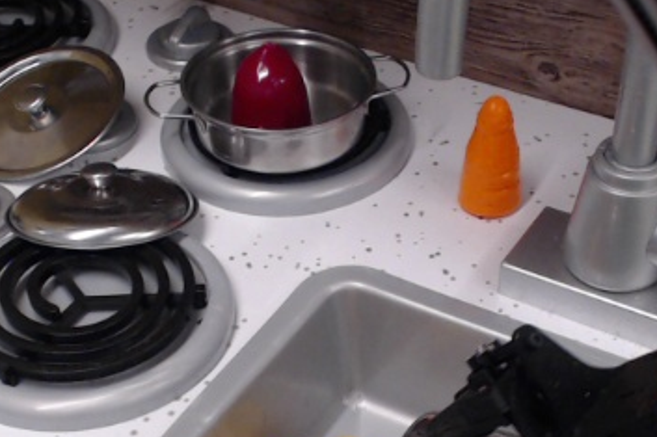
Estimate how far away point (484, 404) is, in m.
0.388
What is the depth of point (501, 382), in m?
0.384
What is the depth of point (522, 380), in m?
0.385
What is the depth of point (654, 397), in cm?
35.5
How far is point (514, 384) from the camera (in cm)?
38.6
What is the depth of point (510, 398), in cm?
38.5
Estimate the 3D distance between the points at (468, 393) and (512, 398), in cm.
1.7
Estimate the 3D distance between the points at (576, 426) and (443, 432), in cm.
5.4
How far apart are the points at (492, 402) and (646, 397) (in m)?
0.053
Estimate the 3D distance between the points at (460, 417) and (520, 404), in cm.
2.2
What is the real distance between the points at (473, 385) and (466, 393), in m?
0.004
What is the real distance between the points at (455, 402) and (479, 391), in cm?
1.5
